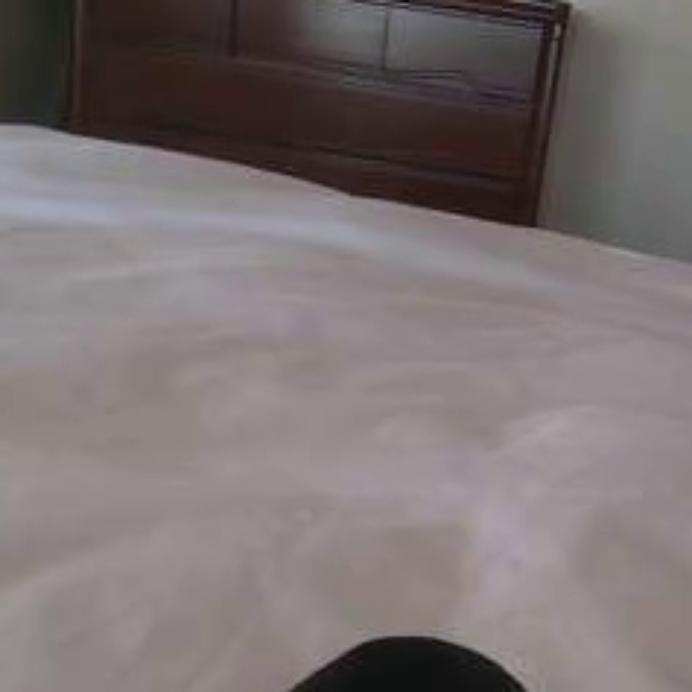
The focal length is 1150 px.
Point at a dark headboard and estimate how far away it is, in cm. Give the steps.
Position in the image: (378, 83)
Edge pixels: (76, 37), (549, 111)
Apparent size = √((549 − 76)² + (111 − 37)²) = 479 px
True size ≈ 112.3 cm
Depth = focal length × true size / apparent size = 1150 × 112.3 / 479 = 269.6 cm
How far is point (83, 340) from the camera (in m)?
0.622
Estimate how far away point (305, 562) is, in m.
0.420
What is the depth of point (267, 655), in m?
0.362
